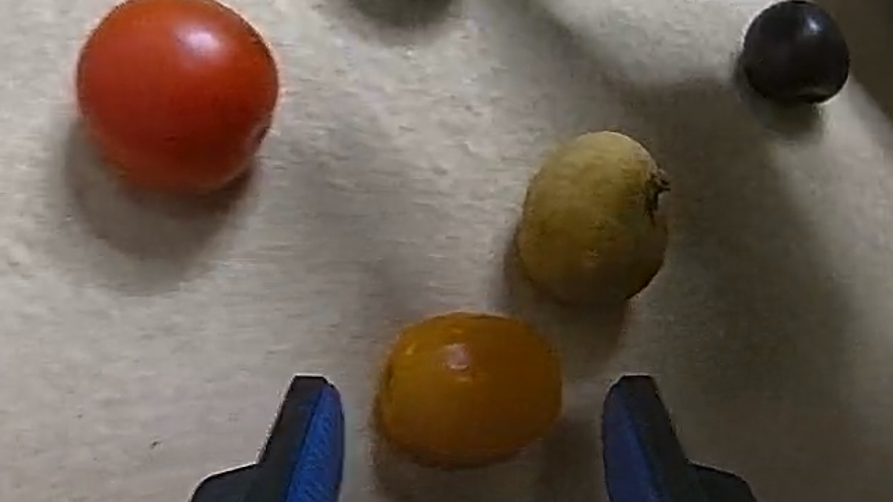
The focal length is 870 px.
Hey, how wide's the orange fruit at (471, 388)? 2.8 centimetres
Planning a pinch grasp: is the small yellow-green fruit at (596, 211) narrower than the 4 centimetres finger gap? yes
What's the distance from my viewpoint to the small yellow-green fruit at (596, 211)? 13.8 centimetres
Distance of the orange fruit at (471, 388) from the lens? 12.2 centimetres
